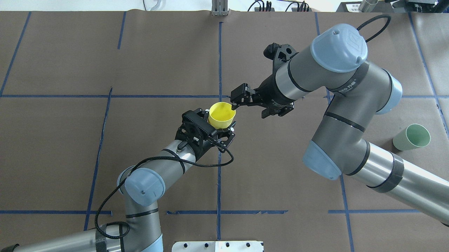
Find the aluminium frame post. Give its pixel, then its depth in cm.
(219, 7), 99.2 cm
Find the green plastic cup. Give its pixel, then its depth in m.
(414, 135), 0.811 m
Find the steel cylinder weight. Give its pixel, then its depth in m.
(366, 6), 1.076 m
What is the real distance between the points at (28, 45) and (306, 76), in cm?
109.9
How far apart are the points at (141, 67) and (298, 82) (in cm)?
68.2
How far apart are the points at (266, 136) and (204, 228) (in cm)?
35.5
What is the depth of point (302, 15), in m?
1.035
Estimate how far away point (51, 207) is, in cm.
75.6
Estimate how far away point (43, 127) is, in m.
0.852
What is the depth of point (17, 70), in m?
0.929
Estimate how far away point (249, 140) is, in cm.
83.6
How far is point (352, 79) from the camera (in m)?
0.422
